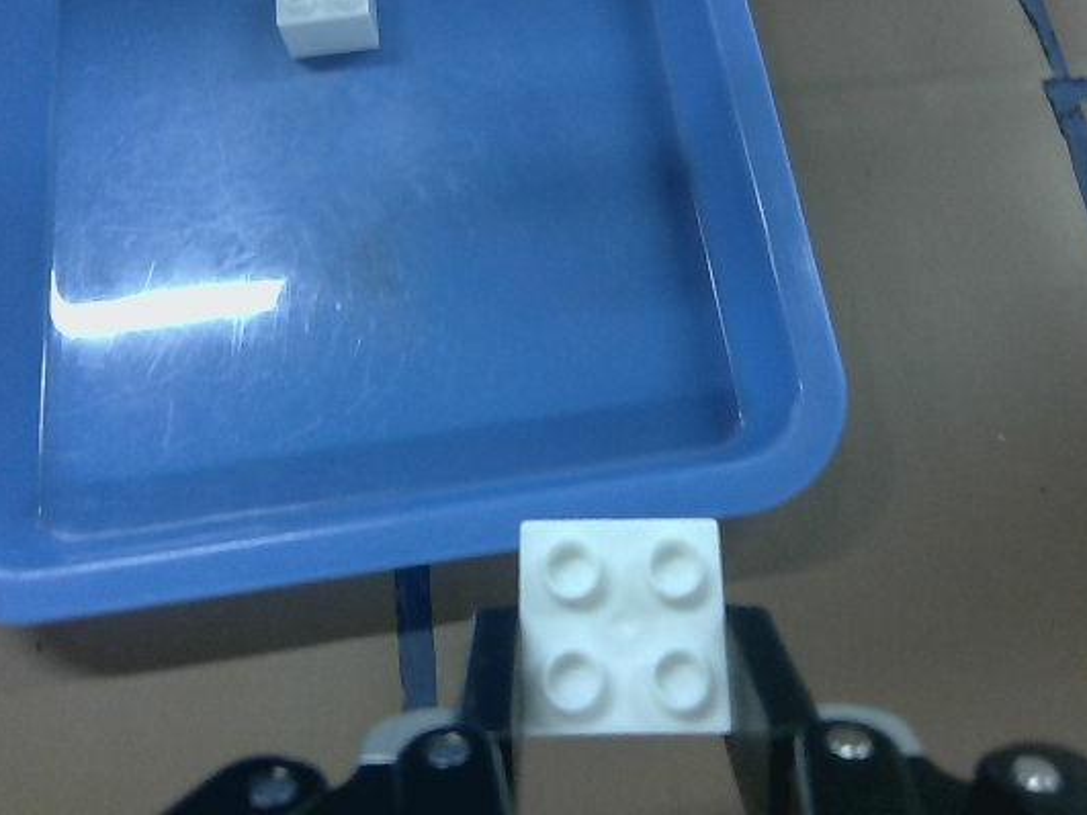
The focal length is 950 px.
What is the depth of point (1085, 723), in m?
0.265
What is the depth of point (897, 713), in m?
0.266
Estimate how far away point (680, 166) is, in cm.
32.4
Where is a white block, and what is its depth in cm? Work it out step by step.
Pixel: (621, 598)
Edge pixels: (622, 520), (625, 731)
Span in the image = sqrt((625 - 622)**2 + (731 - 520)**2) = 211 px
Real span ~ 3.1 cm
Depth = focal length * real span / span in the image = 950 * 3.1 / 211 = 14.0 cm
